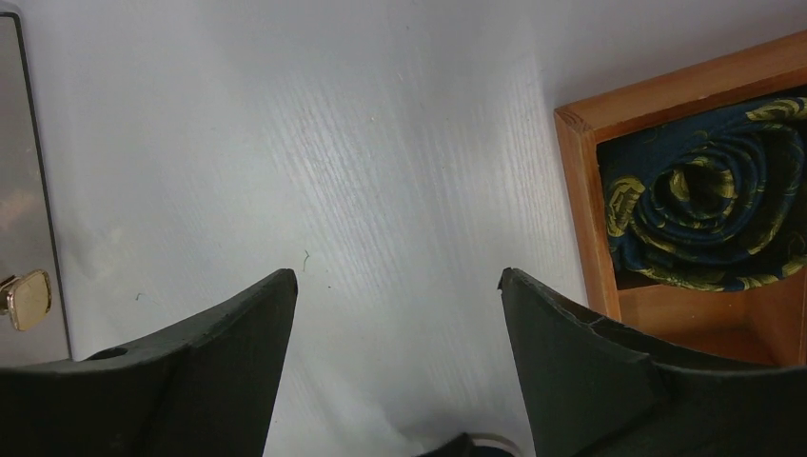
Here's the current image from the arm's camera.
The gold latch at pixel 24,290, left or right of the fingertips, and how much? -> left: 23.0 centimetres
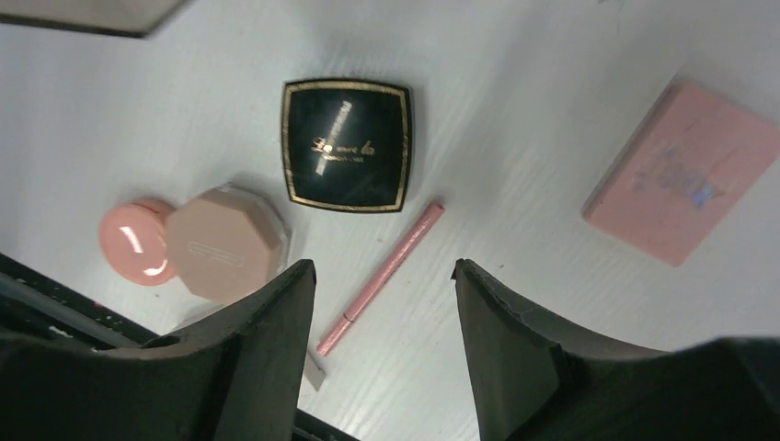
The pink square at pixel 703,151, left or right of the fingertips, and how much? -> right: 14.6 centimetres
